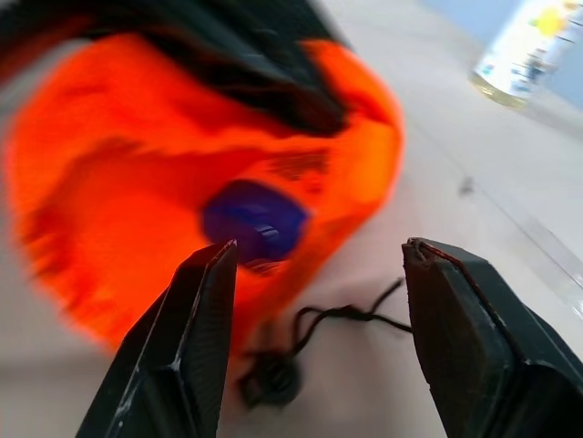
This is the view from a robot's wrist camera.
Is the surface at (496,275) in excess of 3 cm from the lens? Yes
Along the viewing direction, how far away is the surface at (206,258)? 8.5 cm
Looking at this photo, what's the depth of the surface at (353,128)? 10.7 cm
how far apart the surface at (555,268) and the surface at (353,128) 18.4 cm
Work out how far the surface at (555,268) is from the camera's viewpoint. 21.2 cm
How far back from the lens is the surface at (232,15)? 8.5 cm
